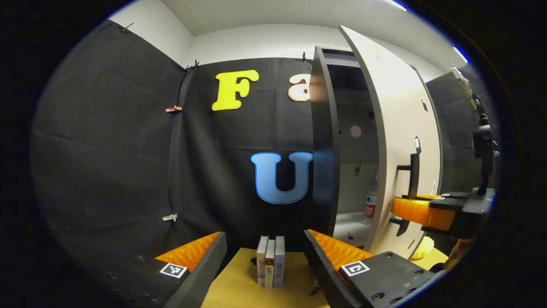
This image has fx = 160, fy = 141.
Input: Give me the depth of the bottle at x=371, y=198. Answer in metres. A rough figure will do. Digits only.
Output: 0.44
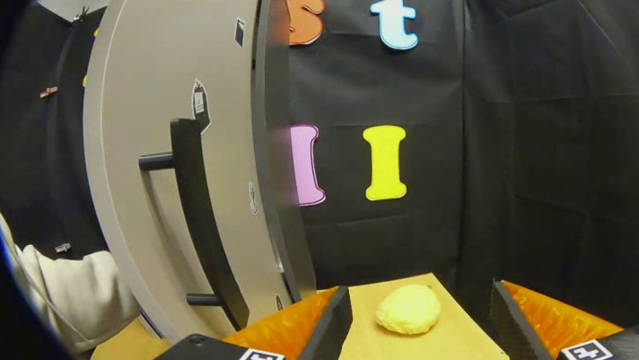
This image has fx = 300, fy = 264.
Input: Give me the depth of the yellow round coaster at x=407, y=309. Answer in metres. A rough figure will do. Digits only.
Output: 0.60
